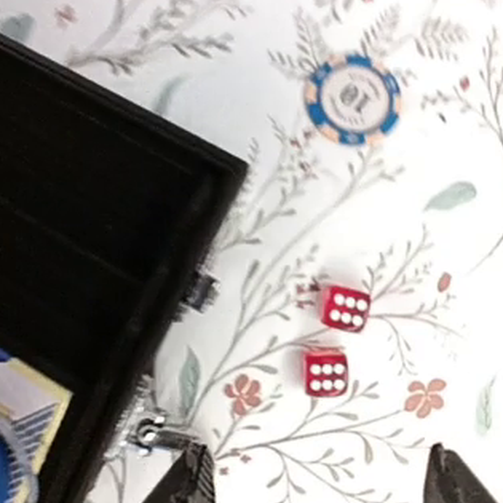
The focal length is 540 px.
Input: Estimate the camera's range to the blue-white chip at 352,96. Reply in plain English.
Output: Approximately 22.0 cm.
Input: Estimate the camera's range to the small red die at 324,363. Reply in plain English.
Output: Approximately 19.4 cm.
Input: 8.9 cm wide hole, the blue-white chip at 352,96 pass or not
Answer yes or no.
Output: Yes
